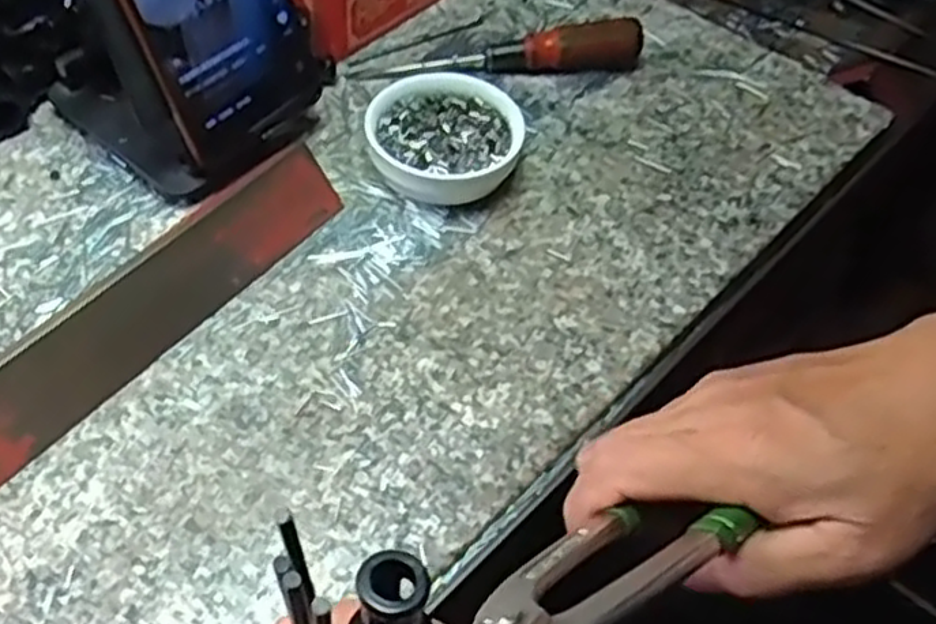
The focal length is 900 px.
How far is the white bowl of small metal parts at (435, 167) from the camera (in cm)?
42.5
